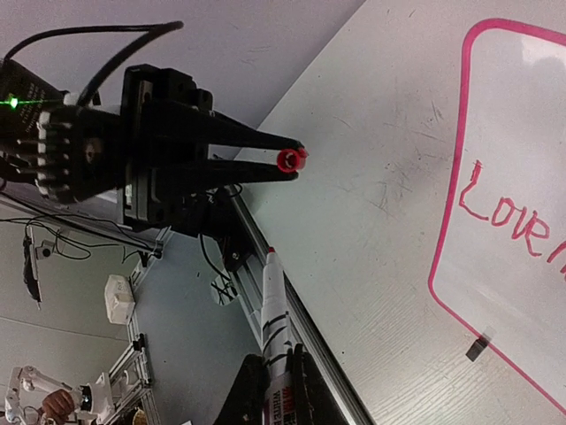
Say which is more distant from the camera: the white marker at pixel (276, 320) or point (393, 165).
Point (393, 165).

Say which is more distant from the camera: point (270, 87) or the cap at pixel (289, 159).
Point (270, 87).

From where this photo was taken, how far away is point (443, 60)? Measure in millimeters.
Somewhere near 395 mm.

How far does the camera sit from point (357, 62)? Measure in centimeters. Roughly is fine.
Roughly 53 cm.

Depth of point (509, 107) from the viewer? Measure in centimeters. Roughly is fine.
I'd estimate 13 cm.

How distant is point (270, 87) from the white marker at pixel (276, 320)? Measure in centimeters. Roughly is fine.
Approximately 64 cm.

